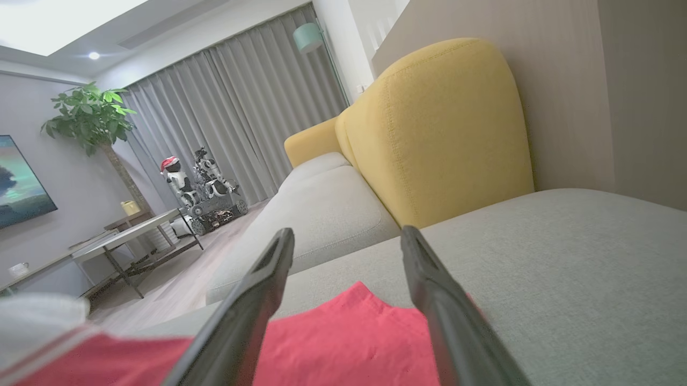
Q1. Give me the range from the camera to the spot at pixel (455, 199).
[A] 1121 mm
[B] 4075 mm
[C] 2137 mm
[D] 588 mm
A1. [D]

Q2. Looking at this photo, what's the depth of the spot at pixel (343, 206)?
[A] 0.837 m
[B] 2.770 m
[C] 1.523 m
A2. [A]

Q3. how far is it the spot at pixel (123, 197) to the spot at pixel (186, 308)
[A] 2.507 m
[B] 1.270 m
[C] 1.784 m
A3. [A]

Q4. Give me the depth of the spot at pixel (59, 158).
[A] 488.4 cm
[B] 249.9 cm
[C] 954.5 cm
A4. [B]

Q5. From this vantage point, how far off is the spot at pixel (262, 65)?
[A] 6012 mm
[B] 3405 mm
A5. [B]

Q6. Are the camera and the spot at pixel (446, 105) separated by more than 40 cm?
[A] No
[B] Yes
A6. [B]

